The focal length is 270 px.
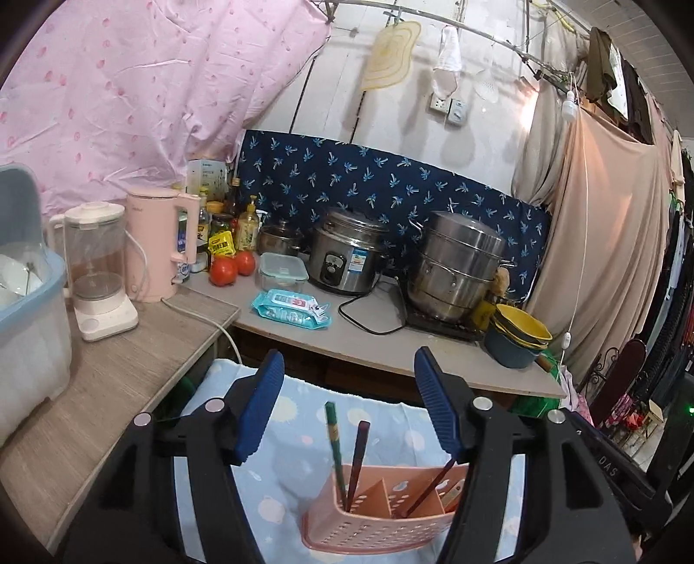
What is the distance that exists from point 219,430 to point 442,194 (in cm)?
112.6

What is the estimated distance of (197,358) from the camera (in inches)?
16.61

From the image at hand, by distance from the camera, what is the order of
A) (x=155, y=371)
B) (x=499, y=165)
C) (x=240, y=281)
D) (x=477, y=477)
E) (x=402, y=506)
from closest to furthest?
1. (x=477, y=477)
2. (x=402, y=506)
3. (x=155, y=371)
4. (x=240, y=281)
5. (x=499, y=165)

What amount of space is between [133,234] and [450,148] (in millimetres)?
1232

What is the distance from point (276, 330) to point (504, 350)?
68.8 centimetres

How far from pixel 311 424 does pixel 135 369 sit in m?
0.32

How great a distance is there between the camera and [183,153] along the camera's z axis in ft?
2.40

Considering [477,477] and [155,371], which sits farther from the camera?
[155,371]

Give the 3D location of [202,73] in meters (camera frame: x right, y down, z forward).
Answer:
(-0.485, -0.697, 0.589)

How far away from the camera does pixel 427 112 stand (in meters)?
1.01

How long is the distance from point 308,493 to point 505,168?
55.83 inches

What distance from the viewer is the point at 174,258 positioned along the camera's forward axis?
1.671ft

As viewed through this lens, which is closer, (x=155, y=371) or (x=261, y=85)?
(x=155, y=371)

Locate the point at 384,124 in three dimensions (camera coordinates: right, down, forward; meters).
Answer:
(0.169, -0.705, 1.048)

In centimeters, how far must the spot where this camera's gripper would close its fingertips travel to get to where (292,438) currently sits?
33.2

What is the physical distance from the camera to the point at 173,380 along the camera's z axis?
343mm

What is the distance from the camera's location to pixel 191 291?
0.60 meters

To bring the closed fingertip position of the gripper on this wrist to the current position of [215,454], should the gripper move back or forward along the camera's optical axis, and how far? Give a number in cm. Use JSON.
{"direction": "back", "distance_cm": 7.9}

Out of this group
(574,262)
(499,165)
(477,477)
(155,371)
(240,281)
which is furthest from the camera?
(499,165)

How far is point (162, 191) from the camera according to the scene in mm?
455

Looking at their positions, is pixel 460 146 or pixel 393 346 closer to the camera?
pixel 393 346

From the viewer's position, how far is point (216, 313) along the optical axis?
0.55m

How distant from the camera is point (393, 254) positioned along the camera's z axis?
1152 millimetres

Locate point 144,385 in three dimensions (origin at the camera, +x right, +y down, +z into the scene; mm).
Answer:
(-316, 163, 302)

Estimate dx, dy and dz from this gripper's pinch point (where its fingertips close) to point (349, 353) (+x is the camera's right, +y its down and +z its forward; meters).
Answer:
(0.005, 0.135, 0.480)

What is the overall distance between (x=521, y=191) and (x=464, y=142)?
1.197ft

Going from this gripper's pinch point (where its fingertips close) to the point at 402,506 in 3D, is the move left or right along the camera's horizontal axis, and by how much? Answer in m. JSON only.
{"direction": "right", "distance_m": 0.072}
